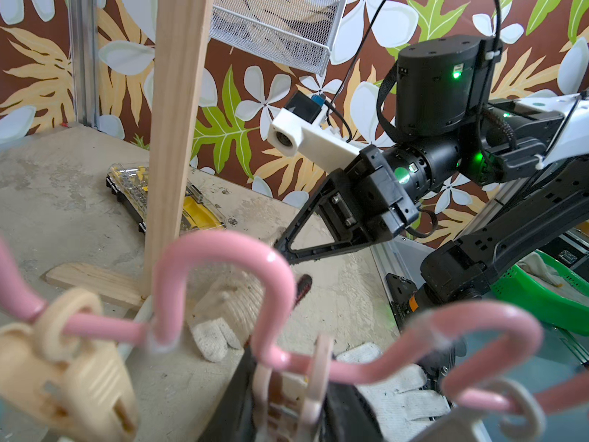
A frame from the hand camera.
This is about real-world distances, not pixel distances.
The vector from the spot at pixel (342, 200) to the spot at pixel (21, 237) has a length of 0.384 metres.
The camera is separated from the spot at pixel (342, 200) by 0.210 metres.
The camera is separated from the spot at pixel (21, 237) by 0.294 metres.
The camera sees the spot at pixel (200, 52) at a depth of 0.148 metres.
